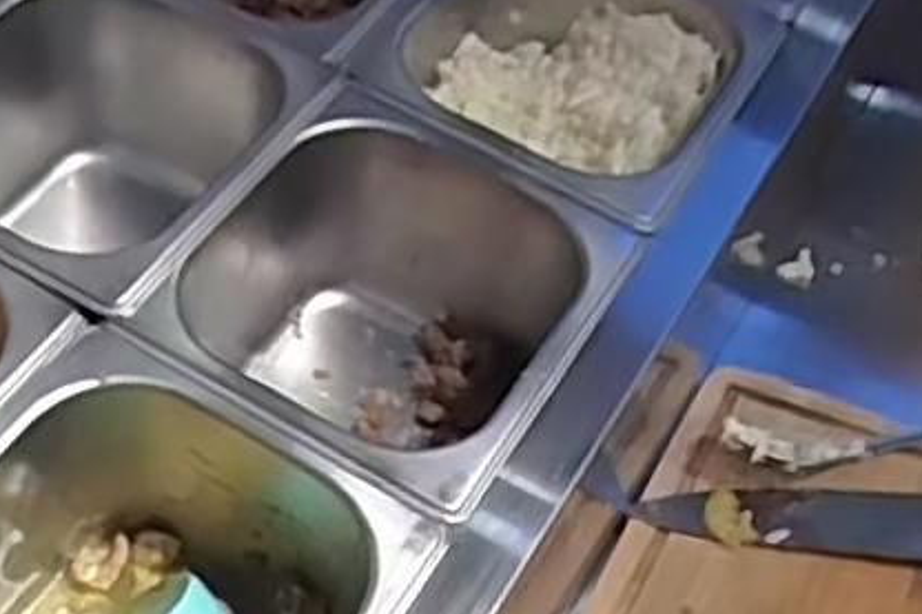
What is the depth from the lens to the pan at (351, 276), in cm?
58.3
